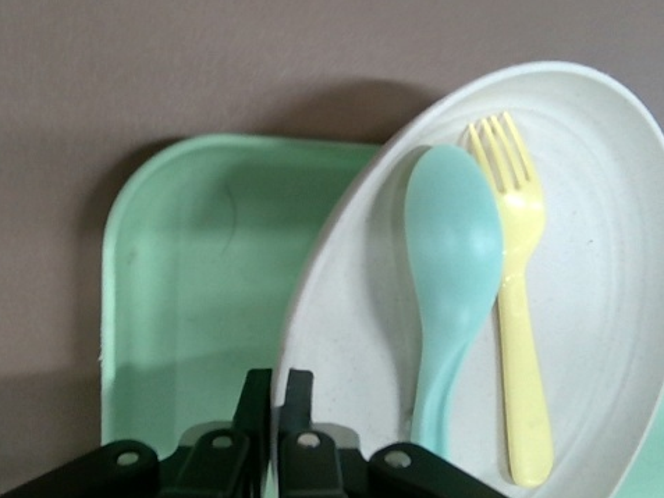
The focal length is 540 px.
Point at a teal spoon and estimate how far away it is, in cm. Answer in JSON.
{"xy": [451, 217], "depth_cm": 18.1}
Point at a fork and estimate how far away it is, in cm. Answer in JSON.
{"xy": [497, 148], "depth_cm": 19.6}
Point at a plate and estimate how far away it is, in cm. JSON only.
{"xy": [606, 271], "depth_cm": 23.4}
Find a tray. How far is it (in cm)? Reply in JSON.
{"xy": [213, 227], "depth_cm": 16.4}
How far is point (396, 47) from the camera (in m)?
0.19
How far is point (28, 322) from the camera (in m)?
0.15
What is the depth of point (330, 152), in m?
0.18
